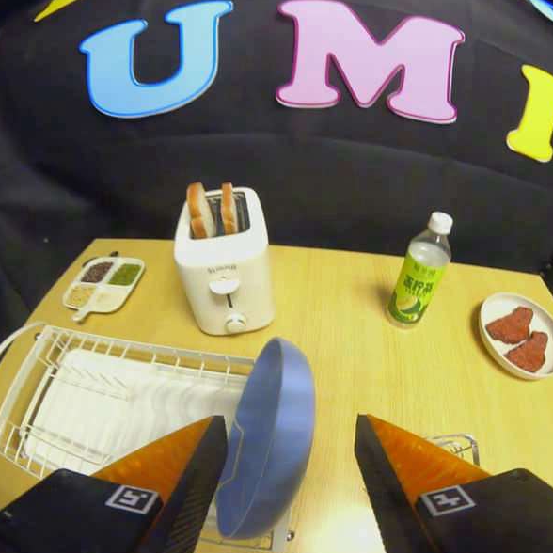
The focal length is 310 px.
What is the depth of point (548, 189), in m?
0.546
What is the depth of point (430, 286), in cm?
39.8
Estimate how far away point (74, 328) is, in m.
0.430
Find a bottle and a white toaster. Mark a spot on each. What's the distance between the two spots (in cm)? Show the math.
Bottle: pixel (427, 257), depth ~ 37.6 cm
White toaster: pixel (222, 261), depth ~ 34.5 cm
Difference in the image plane ~ 25.7 cm
Depth difference = 37.6 - 34.5 = 3.1 cm
Distance = sqrt(difference in the image plane**2 + depth difference**2) = sqrt(25.7**2 + 3.1**2) = 25.9 cm
